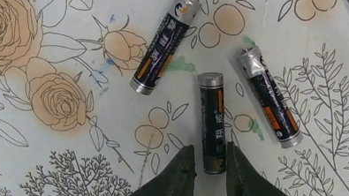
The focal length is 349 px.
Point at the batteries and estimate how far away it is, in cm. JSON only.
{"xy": [213, 118], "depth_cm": 14.0}
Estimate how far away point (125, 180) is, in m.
0.16
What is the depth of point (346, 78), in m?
0.14
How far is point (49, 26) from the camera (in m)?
0.14
